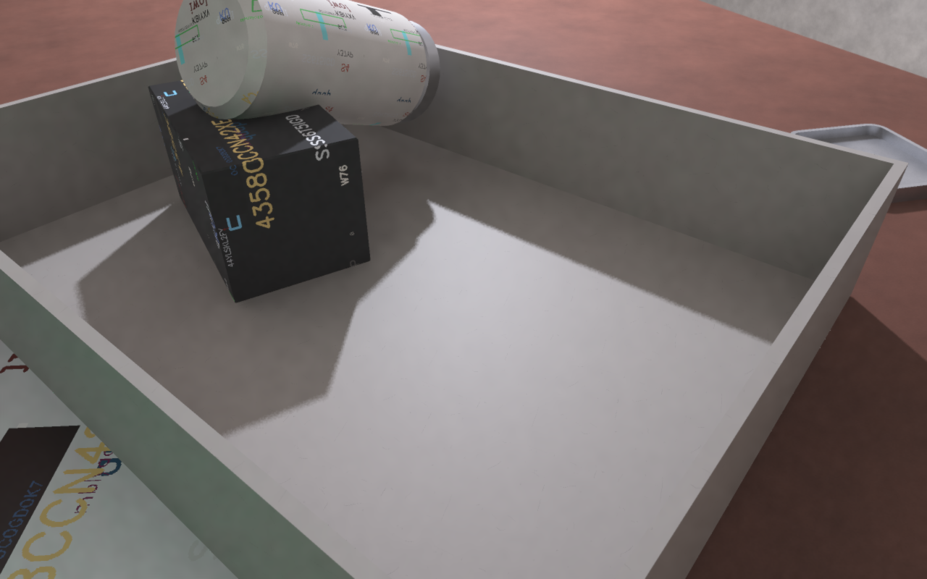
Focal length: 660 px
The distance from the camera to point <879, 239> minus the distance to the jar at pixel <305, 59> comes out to 61 mm.
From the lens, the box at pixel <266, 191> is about 313 mm away.
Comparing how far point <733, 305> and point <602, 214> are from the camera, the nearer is point <733, 305>.
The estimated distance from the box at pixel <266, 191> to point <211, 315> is 70 mm.
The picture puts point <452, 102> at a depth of 459 mm.
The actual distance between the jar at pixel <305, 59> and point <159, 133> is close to 157 mm.
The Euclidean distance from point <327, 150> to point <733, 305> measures 217 mm.
